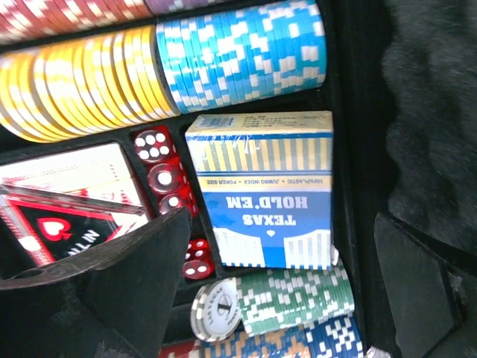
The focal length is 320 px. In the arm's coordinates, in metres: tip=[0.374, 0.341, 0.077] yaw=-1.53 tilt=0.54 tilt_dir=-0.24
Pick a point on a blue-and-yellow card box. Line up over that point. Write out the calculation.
Blue-and-yellow card box: at (261, 153)
Spot straight below the gripper: (276, 204)
Gap right in the image ~ -0.007 m
Gap up in the image ~ 0.028 m
Image right, in the arm's axes = (cos(yaw), sin(yaw)) = (cos(-1.53), sin(-1.53)) = (0.041, -0.999)
Image up, in the arm's axes = (-sin(yaw), cos(yaw)) = (0.999, 0.041)
Move = gap right * image right + gap up * image up = -0.007 * (0.041, -0.999) + 0.028 * (0.999, 0.041) = (0.028, 0.008) m
Goal = tip + move = (0.374, 0.341) + (0.028, 0.008) = (0.402, 0.349) m
Distance to move = sqrt(0.028**2 + 0.008**2) = 0.029 m
Lined up before the move (within 0.02 m)? 0.029 >= 0.02, so no
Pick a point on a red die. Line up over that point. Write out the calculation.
Red die: at (153, 145)
Spot straight below the gripper: (276, 204)
Gap right in the image ~ -0.059 m
Gap up in the image ~ 0.027 m
Image right, in the arm's axes = (cos(yaw), sin(yaw)) = (cos(-1.53), sin(-1.53)) = (0.041, -0.999)
Image up, in the arm's axes = (-sin(yaw), cos(yaw)) = (0.999, 0.041)
Move = gap right * image right + gap up * image up = -0.059 * (0.041, -0.999) + 0.027 * (0.999, 0.041) = (0.025, 0.060) m
Goal = tip + move = (0.374, 0.341) + (0.025, 0.060) = (0.399, 0.401) m
Distance to move = sqrt(0.025**2 + 0.060**2) = 0.065 m
Lined up before the move (within 0.02 m)? 0.065 >= 0.02, so no
